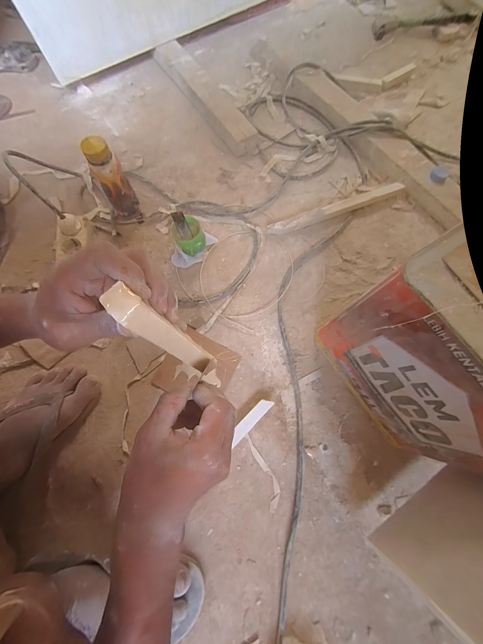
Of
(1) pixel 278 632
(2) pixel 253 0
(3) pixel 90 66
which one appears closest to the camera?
(1) pixel 278 632

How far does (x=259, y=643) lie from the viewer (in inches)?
13.23

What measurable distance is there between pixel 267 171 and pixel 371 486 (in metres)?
0.635

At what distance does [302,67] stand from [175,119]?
333mm

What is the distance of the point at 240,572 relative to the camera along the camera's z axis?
36.0cm

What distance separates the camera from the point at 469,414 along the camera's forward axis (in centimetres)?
23.0

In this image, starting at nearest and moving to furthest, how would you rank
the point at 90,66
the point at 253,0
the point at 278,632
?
the point at 278,632, the point at 90,66, the point at 253,0

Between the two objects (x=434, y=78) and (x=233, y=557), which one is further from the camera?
(x=434, y=78)

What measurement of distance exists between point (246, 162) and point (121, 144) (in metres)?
0.296

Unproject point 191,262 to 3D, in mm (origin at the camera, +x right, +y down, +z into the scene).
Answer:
(-99, -118, 499)

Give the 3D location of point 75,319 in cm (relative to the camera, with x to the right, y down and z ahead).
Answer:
(-12.9, -0.2, 19.4)

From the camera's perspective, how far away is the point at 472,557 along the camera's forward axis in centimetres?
22.5

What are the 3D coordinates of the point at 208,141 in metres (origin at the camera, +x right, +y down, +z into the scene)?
(-0.078, -0.422, 0.584)

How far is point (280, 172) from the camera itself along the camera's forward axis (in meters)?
0.561

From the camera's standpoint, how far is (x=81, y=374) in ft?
1.342

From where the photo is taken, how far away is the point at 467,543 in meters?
0.240

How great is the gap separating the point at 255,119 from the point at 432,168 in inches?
16.37

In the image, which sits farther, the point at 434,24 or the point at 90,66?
the point at 434,24

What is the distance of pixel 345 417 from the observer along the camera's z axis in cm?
42.1

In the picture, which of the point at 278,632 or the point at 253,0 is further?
the point at 253,0

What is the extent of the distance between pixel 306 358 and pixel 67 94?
85.9 centimetres

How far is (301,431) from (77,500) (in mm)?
358

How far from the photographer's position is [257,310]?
0.469 m
